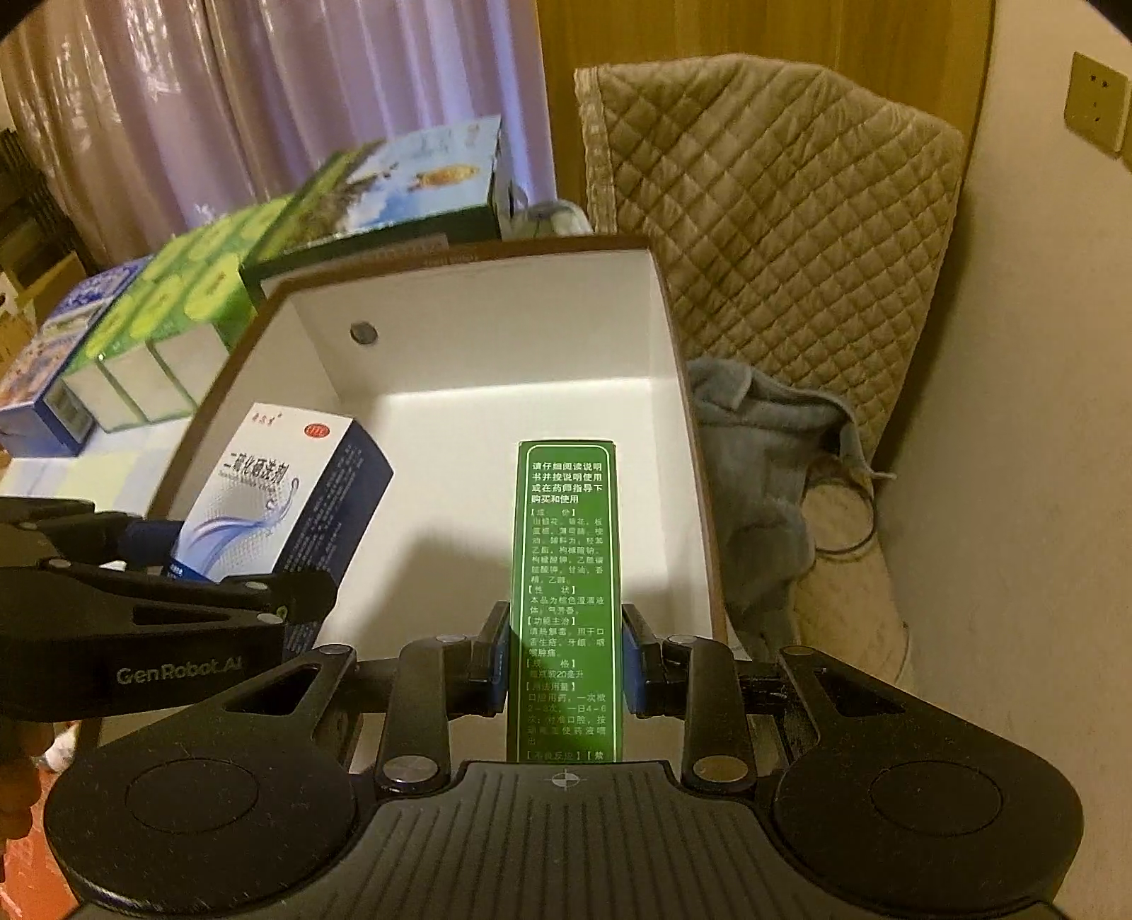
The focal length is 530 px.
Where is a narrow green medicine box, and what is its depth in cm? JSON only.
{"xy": [564, 700], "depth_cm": 11.6}
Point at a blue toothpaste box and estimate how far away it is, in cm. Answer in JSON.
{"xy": [292, 493], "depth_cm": 17.7}
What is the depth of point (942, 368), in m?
0.567
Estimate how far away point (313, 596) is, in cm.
16.8
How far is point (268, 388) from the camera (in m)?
0.291
